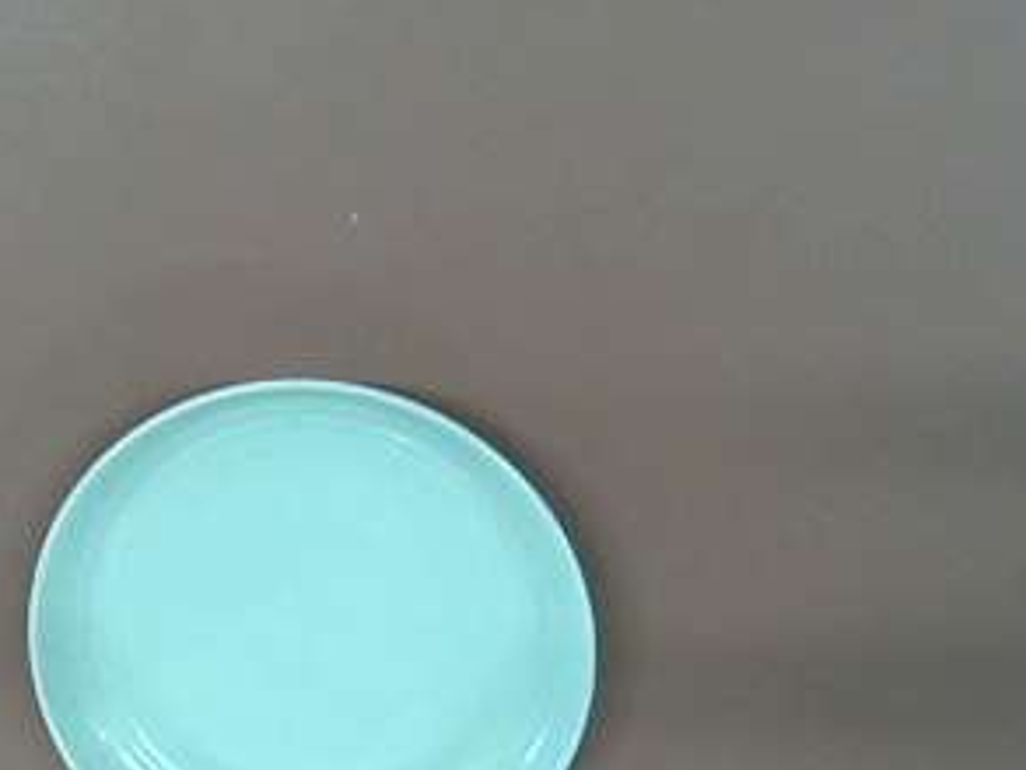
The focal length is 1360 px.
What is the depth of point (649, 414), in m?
0.456
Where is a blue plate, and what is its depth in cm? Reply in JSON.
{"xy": [309, 635], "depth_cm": 49.1}
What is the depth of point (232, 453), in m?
0.470
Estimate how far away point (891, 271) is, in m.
0.434
